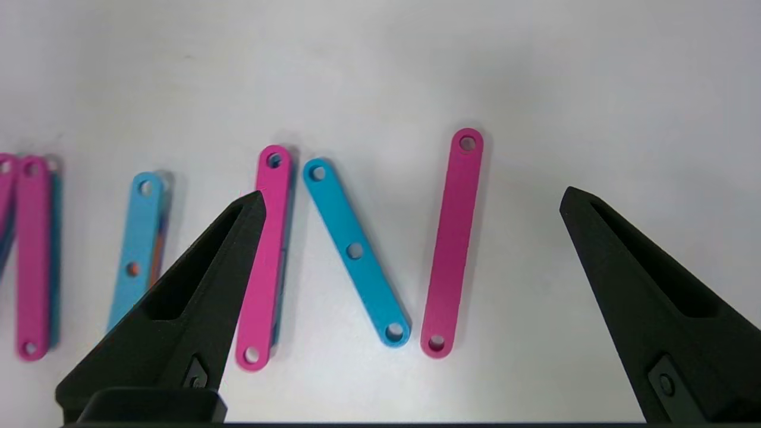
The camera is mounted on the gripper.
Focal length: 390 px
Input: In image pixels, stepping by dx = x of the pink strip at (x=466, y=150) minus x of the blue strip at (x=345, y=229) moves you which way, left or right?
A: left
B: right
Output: B: right
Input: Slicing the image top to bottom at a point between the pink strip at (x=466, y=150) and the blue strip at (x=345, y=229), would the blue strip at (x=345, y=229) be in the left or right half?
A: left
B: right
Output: A: left
